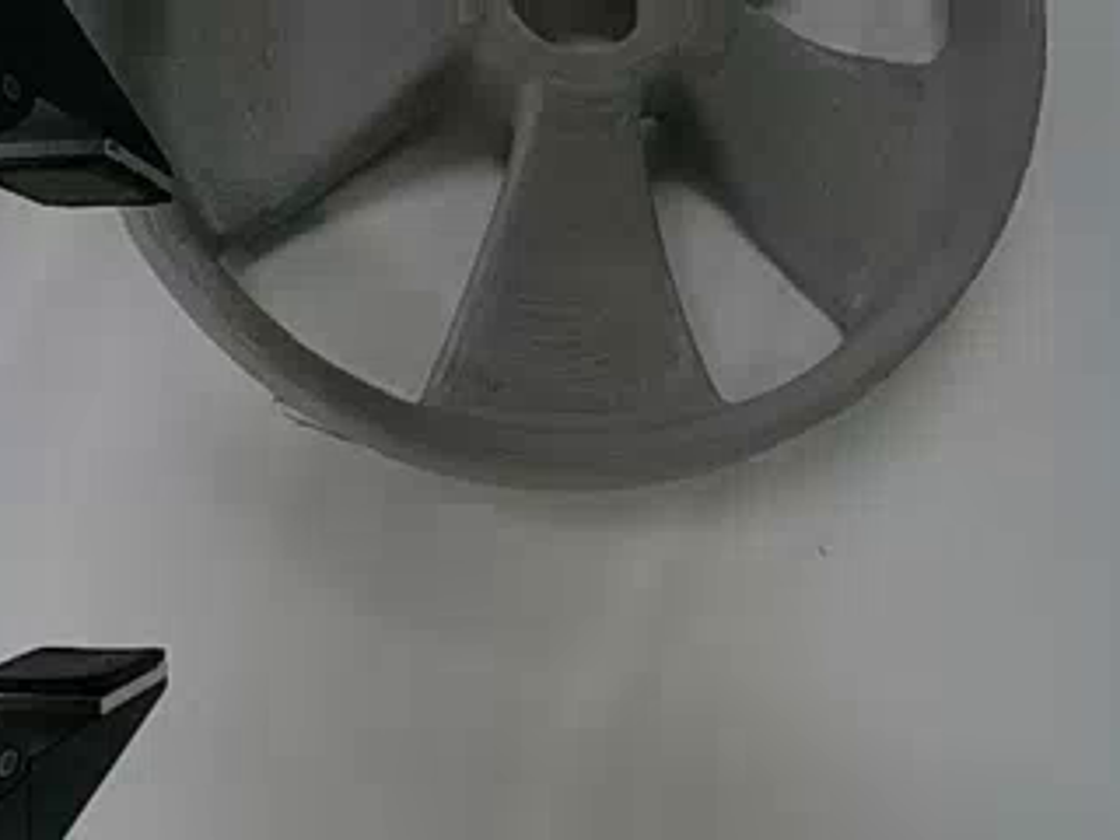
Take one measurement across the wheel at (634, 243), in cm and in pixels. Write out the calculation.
Real span ≈ 24.3 cm
Edge pixels: (138, 243), (992, 243)
Apparent span = 992 - 138 = 854 px
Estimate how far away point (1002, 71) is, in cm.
23.9
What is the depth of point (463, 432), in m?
0.210
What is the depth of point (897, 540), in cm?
25.5
